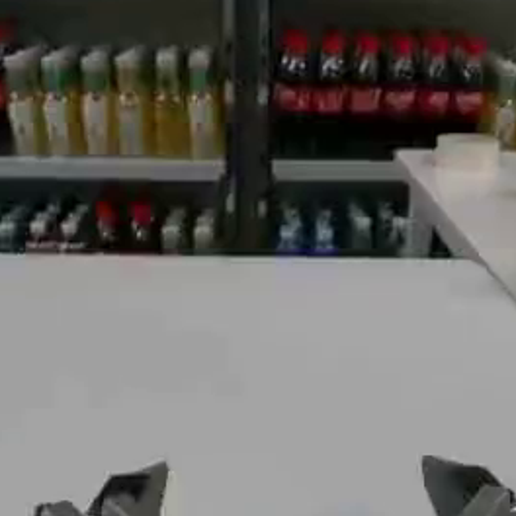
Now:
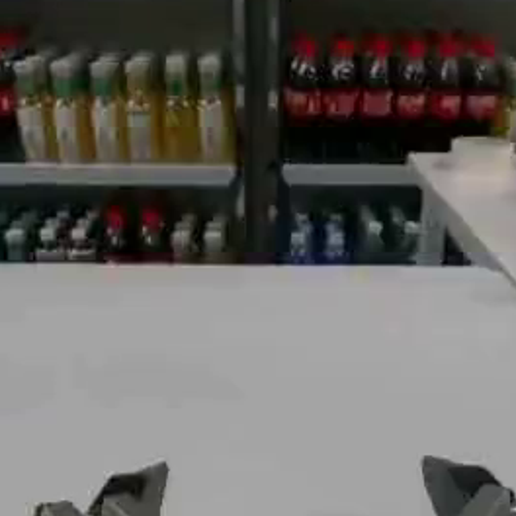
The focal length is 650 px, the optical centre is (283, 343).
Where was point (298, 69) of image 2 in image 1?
[287, 65]
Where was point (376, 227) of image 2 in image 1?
[364, 222]
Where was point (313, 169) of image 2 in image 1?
[302, 164]
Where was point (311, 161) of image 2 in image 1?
[300, 157]
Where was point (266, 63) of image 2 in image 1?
[256, 59]
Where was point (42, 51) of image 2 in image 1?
[32, 46]
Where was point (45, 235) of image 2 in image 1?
[36, 229]
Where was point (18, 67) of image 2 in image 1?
[9, 61]
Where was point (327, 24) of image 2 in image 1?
[317, 21]
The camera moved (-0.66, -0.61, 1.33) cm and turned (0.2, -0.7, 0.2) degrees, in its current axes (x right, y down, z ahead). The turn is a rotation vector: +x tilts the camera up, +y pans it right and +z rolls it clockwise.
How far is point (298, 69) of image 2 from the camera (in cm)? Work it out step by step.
Match in image 1: (287, 65)
Lens distortion: small
With the camera's turn undone = (287, 65) rotated by (-0.2, 0.7, -0.2) degrees = (294, 68)
Shift in x = 294 - 298 = -4 px, too small to triangulate
Estimated depth: about 125.6 cm
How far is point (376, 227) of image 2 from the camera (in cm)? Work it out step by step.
Match in image 1: (364, 222)
Lens distortion: small
With the camera's turn undone = (364, 222) rotated by (-0.2, 0.7, -0.2) degrees = (372, 224)
Shift in x = 372 - 376 = -4 px, too small to triangulate
Estimated depth: about 138.1 cm
